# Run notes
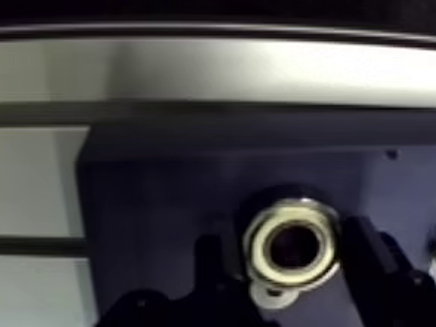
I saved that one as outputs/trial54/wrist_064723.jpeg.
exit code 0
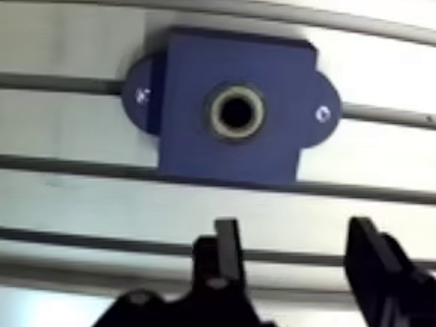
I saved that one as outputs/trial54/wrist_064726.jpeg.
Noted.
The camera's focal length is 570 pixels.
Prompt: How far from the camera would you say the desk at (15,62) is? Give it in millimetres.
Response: 294

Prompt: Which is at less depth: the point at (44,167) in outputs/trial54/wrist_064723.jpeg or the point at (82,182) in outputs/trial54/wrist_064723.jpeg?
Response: point at (82,182) in outputs/trial54/wrist_064723.jpeg

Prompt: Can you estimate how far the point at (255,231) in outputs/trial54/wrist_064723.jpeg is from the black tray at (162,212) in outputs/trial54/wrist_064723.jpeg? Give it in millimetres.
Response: 31

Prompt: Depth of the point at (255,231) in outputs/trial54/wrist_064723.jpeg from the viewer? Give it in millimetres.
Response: 174

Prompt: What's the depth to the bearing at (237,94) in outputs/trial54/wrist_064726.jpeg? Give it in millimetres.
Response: 281

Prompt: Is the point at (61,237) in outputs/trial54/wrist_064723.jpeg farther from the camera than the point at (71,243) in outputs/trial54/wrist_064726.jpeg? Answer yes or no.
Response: No.

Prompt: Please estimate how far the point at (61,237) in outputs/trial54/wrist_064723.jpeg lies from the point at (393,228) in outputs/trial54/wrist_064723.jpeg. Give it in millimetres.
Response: 116

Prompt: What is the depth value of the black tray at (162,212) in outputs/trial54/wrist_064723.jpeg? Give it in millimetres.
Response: 182

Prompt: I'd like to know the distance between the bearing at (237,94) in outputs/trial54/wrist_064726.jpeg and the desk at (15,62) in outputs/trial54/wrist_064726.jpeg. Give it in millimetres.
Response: 123

